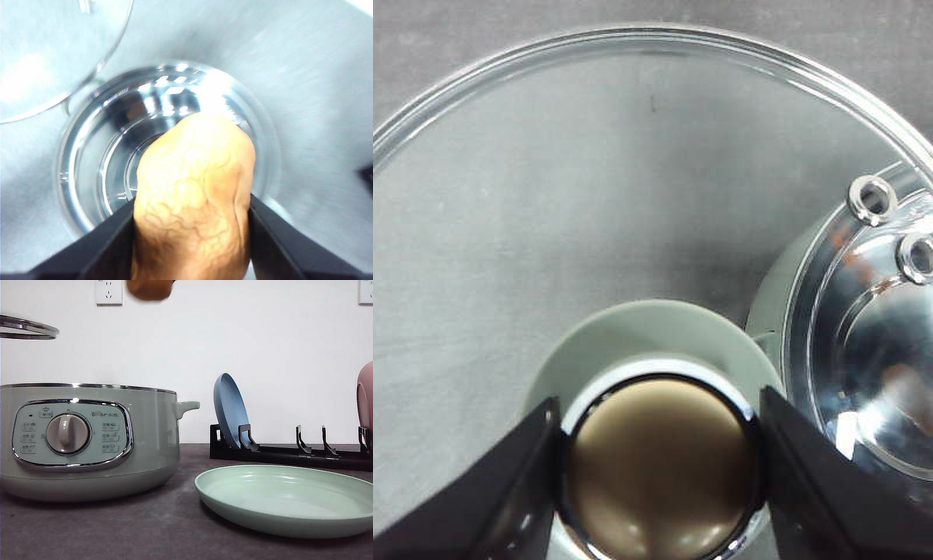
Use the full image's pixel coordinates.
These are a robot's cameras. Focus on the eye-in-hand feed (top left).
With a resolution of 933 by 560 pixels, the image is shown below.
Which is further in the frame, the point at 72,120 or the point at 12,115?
the point at 12,115

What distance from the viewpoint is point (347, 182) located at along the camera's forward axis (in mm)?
404

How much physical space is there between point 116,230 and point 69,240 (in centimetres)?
35.2

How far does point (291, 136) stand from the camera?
434 mm

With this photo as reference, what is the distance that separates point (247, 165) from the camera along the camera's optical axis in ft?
0.355

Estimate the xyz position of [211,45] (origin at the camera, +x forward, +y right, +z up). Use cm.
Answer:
(50.4, 3.8, 17.8)

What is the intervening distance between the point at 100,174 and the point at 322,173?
33.1cm

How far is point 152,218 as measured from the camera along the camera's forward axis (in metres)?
0.096

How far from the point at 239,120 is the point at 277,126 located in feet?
0.499

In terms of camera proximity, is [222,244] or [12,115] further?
[12,115]

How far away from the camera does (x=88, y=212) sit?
0.291m

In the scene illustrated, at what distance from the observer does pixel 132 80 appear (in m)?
0.327

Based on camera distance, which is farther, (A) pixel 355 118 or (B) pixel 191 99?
(A) pixel 355 118

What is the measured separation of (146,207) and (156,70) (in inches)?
10.19

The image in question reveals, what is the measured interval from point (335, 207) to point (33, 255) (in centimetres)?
44.4

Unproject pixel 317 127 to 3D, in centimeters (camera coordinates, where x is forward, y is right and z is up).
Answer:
(43.9, 20.8, 2.0)

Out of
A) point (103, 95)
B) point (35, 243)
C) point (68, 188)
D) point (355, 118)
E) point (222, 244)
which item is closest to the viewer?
point (222, 244)

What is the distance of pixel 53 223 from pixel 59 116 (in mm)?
177

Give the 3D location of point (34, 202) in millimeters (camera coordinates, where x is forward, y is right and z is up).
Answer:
(404, -240, -97)

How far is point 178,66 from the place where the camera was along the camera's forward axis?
12.76 inches

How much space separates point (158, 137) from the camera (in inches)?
15.62

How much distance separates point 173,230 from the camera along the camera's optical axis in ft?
0.307

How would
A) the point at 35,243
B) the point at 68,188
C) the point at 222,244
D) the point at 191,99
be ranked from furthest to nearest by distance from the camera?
the point at 35,243
the point at 191,99
the point at 68,188
the point at 222,244
